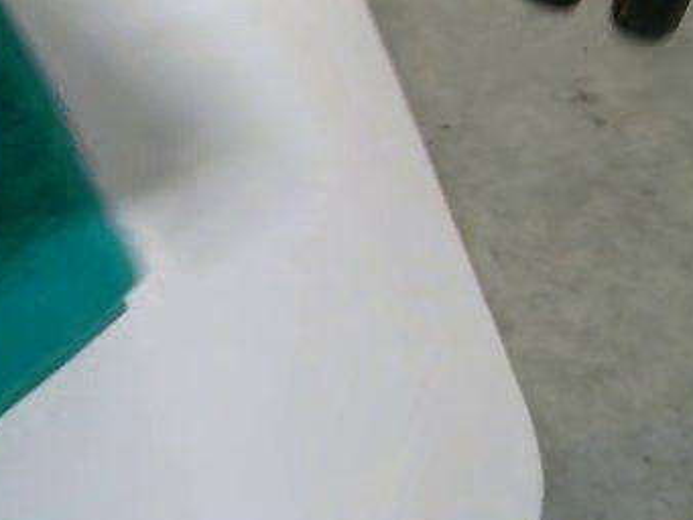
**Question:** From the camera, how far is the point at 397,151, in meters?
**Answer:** roughly 0.489 meters

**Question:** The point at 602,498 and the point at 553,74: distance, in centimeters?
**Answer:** roughly 31.5 centimeters

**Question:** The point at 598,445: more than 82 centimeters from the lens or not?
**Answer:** no

